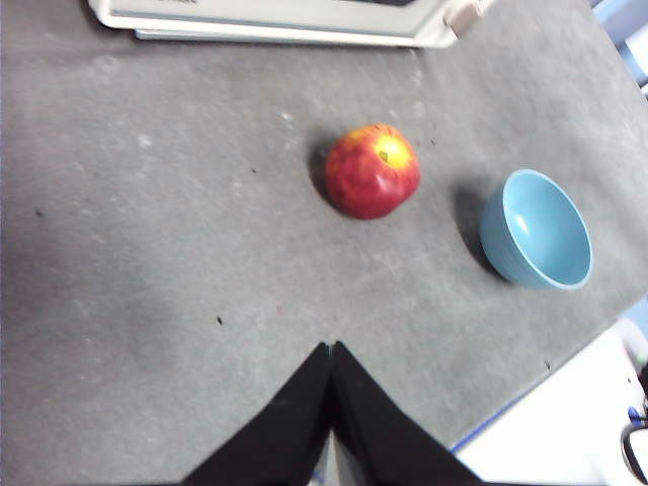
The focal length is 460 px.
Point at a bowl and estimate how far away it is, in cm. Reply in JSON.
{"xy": [537, 230], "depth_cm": 49.6}
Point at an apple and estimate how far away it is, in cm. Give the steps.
Pixel: (372, 170)
Endpoints: (331, 200), (408, 142)
Size in the image = sqrt((408 - 331)^2 + (200 - 142)^2) = 96 px
Physical size ≈ 8.1 cm
Depth = focal length * physical size / size in the image = 460 * 8.1 / 96 = 38.8 cm
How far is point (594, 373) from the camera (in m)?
0.481
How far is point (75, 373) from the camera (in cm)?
25.4
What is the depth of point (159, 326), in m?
0.284
